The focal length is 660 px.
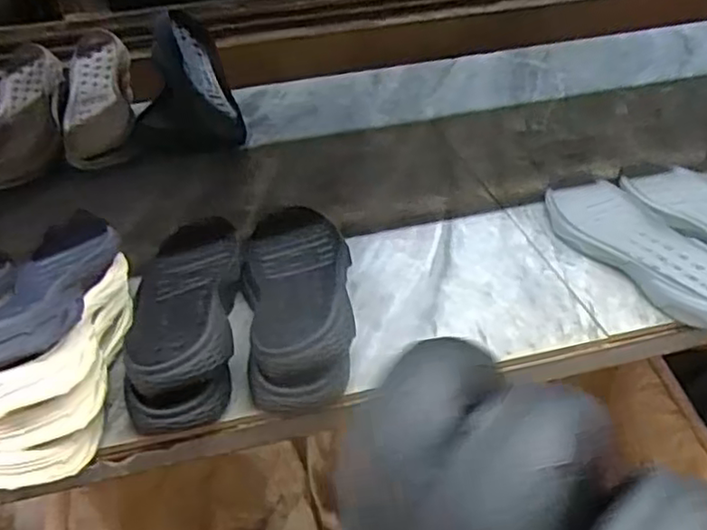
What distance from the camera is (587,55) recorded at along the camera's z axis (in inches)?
48.74

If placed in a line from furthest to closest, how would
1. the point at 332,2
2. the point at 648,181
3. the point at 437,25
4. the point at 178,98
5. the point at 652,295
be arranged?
the point at 332,2 > the point at 437,25 > the point at 178,98 > the point at 648,181 > the point at 652,295

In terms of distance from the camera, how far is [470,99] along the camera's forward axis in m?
1.103

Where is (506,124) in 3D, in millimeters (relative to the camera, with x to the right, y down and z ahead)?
(239, -219, 1031)

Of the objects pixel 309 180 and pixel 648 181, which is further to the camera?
pixel 309 180

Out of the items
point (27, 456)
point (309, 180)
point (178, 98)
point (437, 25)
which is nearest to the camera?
point (27, 456)

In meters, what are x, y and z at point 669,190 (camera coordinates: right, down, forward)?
(0.383, -0.090, 0.802)

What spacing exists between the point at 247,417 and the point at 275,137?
0.580 meters

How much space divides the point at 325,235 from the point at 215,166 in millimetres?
325

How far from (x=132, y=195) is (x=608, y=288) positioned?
633 mm

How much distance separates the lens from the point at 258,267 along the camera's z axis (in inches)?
28.09

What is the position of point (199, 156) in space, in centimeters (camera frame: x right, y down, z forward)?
(-22.9, -16.0, 98.2)

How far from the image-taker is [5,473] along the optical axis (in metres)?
0.505

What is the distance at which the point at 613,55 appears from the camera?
119.8cm

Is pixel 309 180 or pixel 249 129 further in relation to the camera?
pixel 249 129

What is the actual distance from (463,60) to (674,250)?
70.2cm

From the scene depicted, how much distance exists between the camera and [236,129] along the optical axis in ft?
3.306

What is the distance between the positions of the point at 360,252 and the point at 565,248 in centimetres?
23.0

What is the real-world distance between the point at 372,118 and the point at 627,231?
0.470m

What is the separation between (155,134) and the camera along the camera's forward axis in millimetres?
1019

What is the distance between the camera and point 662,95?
43.11 inches

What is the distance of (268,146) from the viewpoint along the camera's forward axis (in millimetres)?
1029

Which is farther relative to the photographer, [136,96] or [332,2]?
[332,2]
